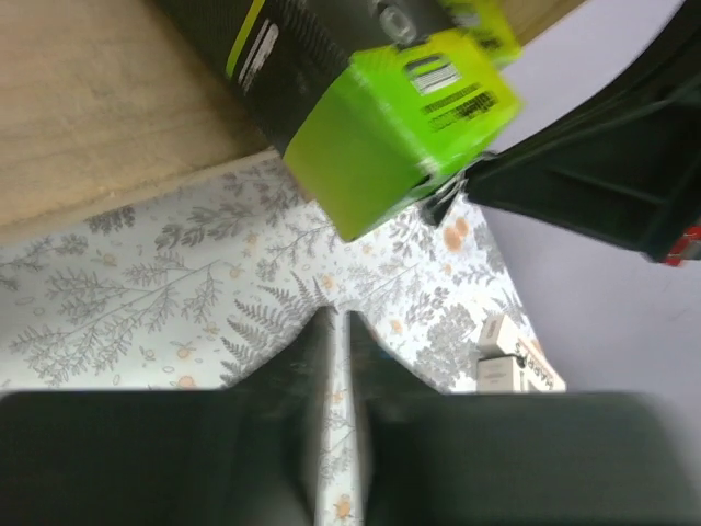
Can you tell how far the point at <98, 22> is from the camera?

Roughly 16.5cm

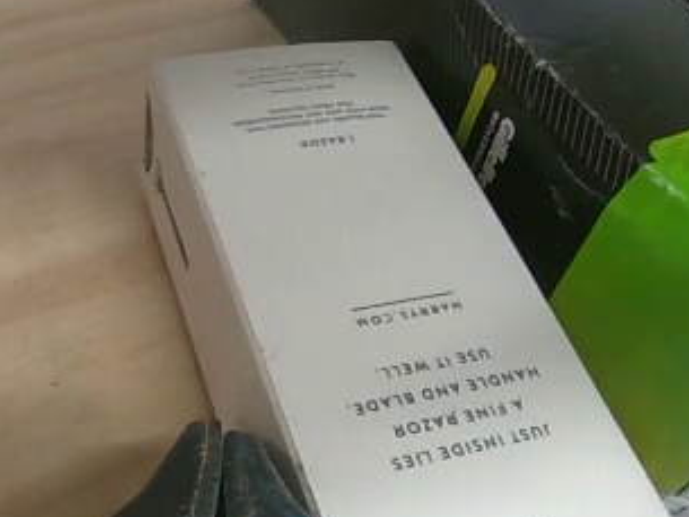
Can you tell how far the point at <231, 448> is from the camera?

Roughly 12.9cm

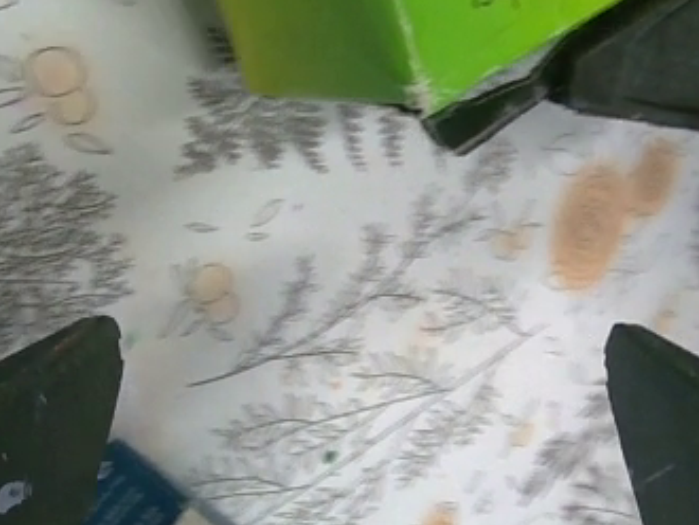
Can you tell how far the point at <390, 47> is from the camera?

Roughly 13.8cm

